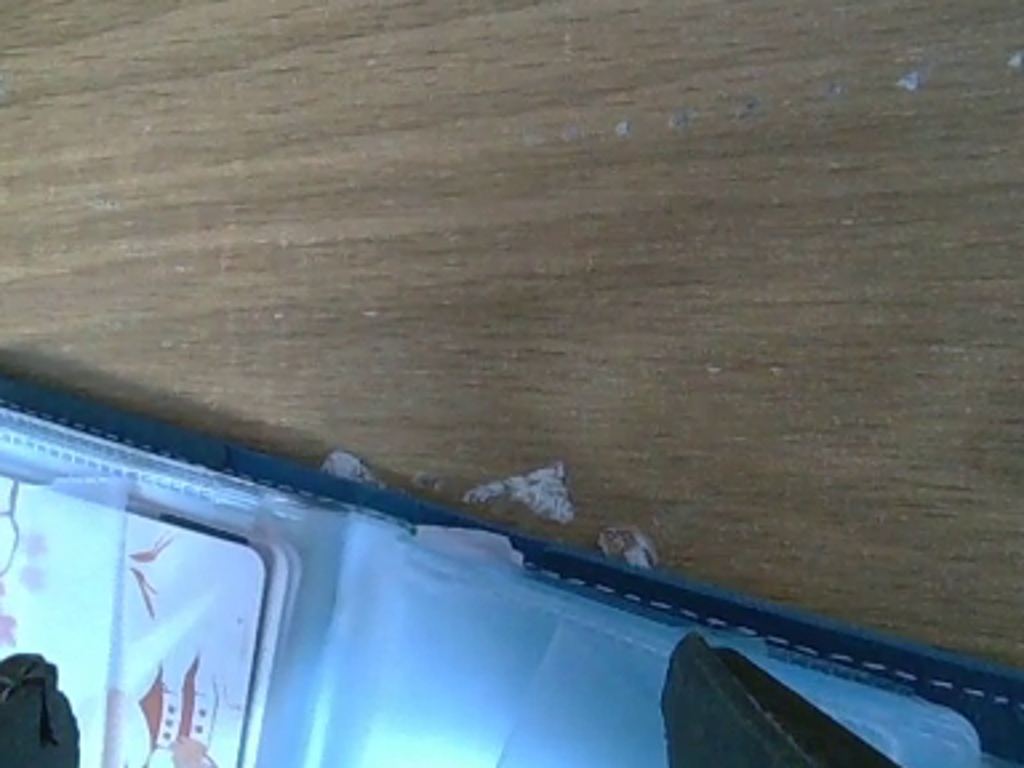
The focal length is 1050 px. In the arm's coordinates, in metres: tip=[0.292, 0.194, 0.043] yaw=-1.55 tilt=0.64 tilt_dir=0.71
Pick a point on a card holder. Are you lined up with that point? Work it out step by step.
Card holder: pixel (372, 724)
Spot straight below the gripper: (453, 657)
Error right in the picture ≈ -0.011 m
Error up in the picture ≈ -0.010 m
Picture right, in the arm's axes = (cos(yaw), sin(yaw)) = (cos(-1.55), sin(-1.55)) = (0.021, -1.000)
Picture up, in the arm's axes = (-sin(yaw), cos(yaw)) = (1.000, 0.021)
Move = error right × picture right + error up × picture up = -0.011 × (0.021, -1.000) + (-0.010) × (1.000, 0.021) = (-0.010, 0.011) m
New position = tip + move = (0.292, 0.194) + (-0.010, 0.011) = (0.282, 0.205) m
Distance to move = √((-0.010)² + 0.011²) = 0.015 m
Lined up (within 0.02 m)? 0.015 < 0.02, so yes
